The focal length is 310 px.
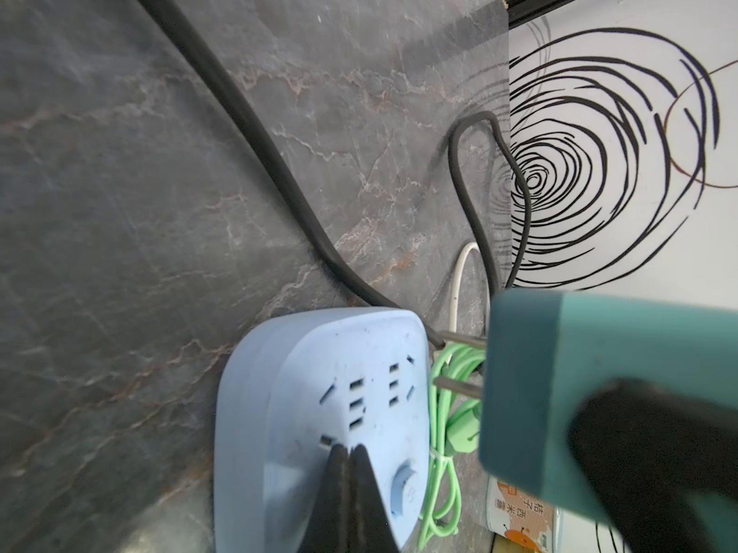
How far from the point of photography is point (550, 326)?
0.206ft

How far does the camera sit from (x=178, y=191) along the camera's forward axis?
0.087m

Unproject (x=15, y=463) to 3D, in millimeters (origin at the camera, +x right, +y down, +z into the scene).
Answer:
(-75, 37, 60)

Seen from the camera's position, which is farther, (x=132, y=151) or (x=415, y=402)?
(x=415, y=402)

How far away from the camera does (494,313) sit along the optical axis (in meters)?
0.070

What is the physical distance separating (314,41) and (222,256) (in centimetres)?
9.8

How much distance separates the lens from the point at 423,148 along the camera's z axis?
0.704 ft

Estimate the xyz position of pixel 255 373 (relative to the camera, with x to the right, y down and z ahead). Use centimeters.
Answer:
(-3.2, 2.6, 8.5)

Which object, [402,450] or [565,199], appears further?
[565,199]

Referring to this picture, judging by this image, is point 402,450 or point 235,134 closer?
point 235,134

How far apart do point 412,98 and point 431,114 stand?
29 millimetres

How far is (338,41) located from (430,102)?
0.099 meters

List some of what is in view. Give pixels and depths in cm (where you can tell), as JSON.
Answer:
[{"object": "blue power strip", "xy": [321, 408], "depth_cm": 9.1}, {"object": "teal plug", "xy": [580, 373]}]

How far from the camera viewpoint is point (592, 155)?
0.421m

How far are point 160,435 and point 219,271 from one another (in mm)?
47

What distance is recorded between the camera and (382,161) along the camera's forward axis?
0.570 ft

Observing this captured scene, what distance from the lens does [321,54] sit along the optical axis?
135mm

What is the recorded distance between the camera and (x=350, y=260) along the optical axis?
0.151m
